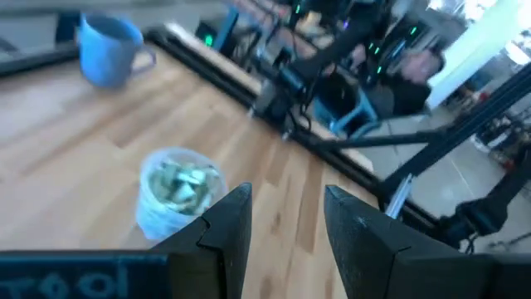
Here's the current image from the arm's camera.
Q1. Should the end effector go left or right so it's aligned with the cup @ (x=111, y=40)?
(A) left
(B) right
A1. A

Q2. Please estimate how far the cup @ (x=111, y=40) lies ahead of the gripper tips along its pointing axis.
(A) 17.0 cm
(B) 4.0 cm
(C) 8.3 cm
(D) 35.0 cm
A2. D

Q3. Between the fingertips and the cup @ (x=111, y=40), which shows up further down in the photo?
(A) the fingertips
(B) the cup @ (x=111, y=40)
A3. A

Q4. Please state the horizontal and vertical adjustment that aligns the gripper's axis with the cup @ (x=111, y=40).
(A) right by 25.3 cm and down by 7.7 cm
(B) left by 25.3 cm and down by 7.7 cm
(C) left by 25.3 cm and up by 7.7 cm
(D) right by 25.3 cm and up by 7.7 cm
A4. C

